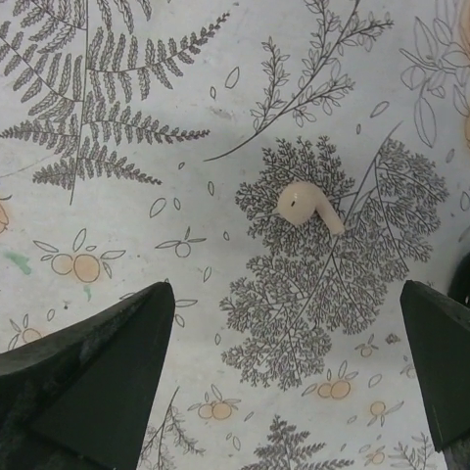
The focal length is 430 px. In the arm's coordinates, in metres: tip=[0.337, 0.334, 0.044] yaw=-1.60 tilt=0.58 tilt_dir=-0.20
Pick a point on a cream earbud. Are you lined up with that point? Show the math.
Cream earbud: at (304, 200)
Going straight down, the gripper lands at: (278, 254)
Error right in the image ≈ 0.011 m
Error up in the image ≈ 0.025 m
Image right, in the arm's axes = (cos(yaw), sin(yaw)) = (cos(-1.60), sin(-1.60)) = (-0.029, -1.000)
Image up, in the arm's axes = (-sin(yaw), cos(yaw)) = (1.000, -0.029)
Move = error right × image right + error up × image up = 0.011 × (-0.029, -1.000) + 0.025 × (1.000, -0.029) = (0.025, -0.012) m
Goal = tip + move = (0.337, 0.334) + (0.025, -0.012) = (0.362, 0.322) m
Length of the move = √(0.025² + (-0.012)²) = 0.028 m
Lined up (within 0.02 m)? 0.028 ≥ 0.02, so no
